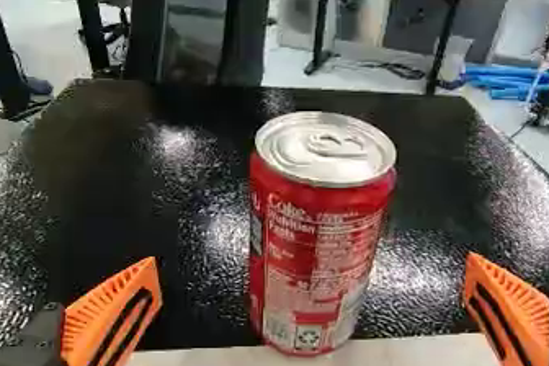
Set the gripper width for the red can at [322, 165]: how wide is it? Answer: Maybe 5.2 cm.
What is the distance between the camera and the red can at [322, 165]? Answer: I'd say 14.4 cm.
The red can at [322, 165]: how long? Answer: Maybe 11.1 cm.
